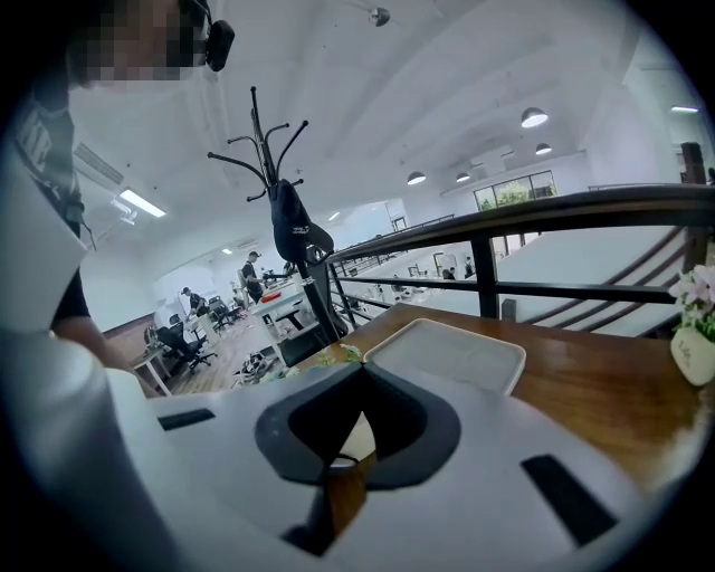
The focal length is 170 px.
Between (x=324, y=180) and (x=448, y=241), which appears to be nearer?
(x=448, y=241)

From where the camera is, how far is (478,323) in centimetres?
40.5

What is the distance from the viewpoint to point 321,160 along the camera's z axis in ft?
10.87

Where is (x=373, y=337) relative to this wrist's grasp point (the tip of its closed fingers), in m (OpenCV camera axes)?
(0.049, 0.136, 0.437)

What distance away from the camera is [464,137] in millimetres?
3244

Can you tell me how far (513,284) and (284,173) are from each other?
13.739ft

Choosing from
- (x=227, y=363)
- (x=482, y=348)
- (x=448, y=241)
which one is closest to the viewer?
(x=482, y=348)

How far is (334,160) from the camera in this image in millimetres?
3450

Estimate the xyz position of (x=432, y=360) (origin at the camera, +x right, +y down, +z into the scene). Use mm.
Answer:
(160, 176, 340)

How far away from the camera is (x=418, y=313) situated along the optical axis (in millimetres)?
590

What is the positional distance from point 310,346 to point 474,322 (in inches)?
42.97

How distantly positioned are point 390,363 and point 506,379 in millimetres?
246

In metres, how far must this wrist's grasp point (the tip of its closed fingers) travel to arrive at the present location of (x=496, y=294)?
0.55

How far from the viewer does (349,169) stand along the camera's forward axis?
3757mm

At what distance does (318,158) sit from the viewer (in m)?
3.26

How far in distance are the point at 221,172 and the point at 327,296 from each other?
11.474ft

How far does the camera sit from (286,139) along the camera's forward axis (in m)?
2.48

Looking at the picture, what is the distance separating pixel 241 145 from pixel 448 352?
3.86m

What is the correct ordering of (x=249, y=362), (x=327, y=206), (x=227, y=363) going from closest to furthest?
(x=249, y=362), (x=227, y=363), (x=327, y=206)

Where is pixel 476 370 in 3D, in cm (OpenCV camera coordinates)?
(22.3, 17.3, 26.7)

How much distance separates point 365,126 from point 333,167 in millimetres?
1182

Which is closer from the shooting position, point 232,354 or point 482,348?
point 482,348

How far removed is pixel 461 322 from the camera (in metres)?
0.44

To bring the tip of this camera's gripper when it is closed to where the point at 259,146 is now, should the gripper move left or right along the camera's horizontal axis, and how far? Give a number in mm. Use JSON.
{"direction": "left", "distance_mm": 386}

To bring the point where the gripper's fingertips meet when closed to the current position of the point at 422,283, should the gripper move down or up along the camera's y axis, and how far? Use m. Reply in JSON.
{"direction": "up", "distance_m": 0.045}

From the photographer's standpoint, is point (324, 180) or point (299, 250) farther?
point (324, 180)

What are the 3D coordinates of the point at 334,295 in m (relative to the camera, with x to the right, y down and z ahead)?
(-0.307, 0.162, 1.922)
